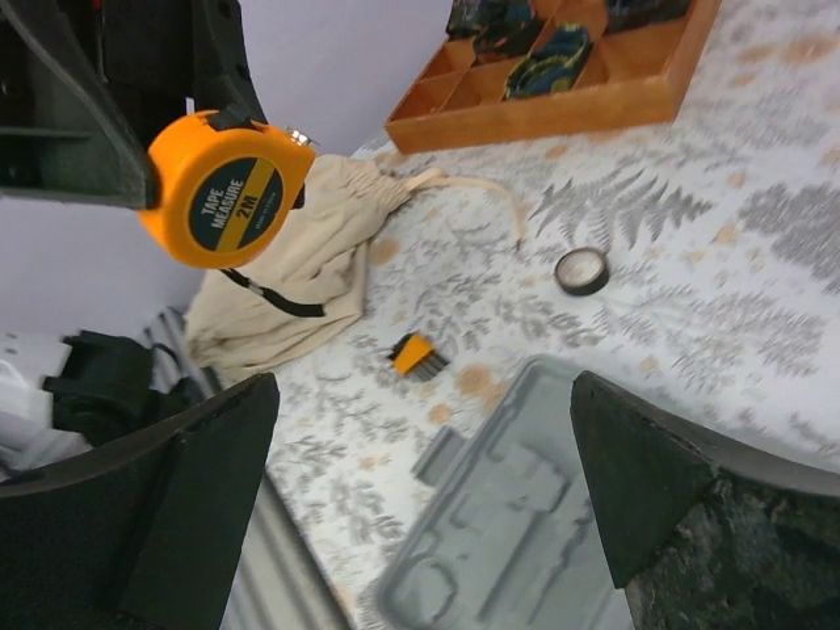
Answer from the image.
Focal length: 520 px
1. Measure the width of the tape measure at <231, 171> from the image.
5.3 centimetres
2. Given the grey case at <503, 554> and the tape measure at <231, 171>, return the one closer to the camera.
the tape measure
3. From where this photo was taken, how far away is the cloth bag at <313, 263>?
57.5 centimetres
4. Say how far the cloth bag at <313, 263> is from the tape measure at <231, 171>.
40.1 centimetres
